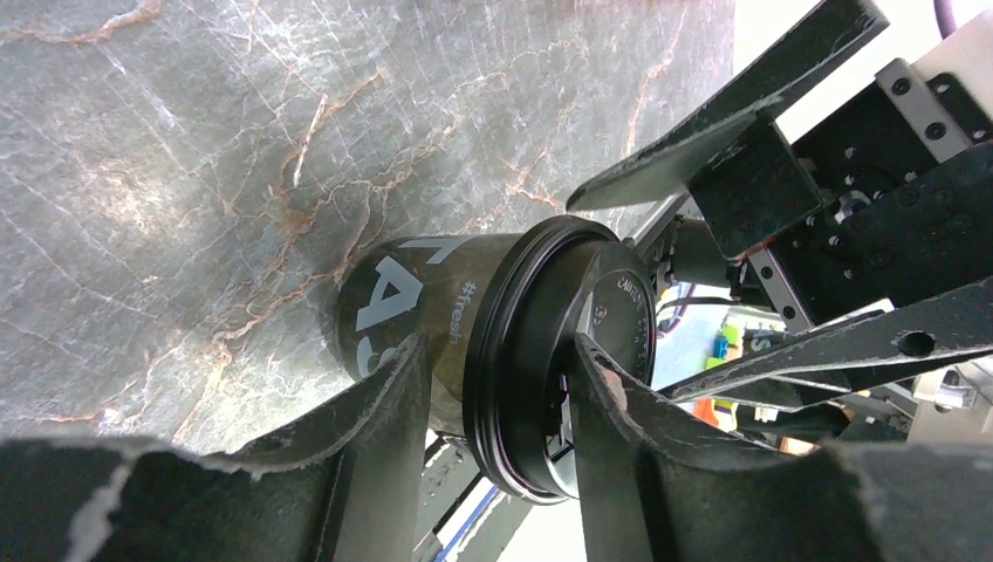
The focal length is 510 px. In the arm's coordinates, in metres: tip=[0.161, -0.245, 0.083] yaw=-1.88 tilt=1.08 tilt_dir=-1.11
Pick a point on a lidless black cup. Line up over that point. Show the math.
Lidless black cup: at (415, 283)
Where the gripper would land: (370, 313)
Offset right in the image ≈ 0.002 m
Offset up in the image ≈ 0.014 m
Image right, in the arm's axes = (cos(yaw), sin(yaw)) = (cos(-1.88), sin(-1.88)) = (-0.304, -0.953)
Image up, in the arm's axes = (-sin(yaw), cos(yaw)) = (0.953, -0.304)
Move = offset right × image right + offset up × image up = 0.002 × (-0.304, -0.953) + 0.014 × (0.953, -0.304) = (0.013, -0.006) m
Target = tip + move = (0.161, -0.245) + (0.013, -0.006) = (0.174, -0.251) m
Distance to move = √(0.013² + (-0.006)²) = 0.014 m
Lined up already (within 0.02 m)? 0.014 < 0.02, so yes
